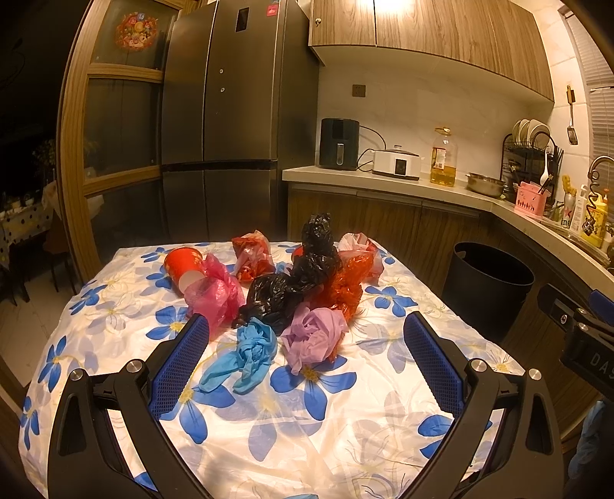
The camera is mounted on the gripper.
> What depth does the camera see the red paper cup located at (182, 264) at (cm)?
36.8 cm
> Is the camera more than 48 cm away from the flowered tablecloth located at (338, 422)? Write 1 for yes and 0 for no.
0
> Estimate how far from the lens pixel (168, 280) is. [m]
0.401 m
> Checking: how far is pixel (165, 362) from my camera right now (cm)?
6.8 cm
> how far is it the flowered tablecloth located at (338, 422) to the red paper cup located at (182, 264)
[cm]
33.6 cm
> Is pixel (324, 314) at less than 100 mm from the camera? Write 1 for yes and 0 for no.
0
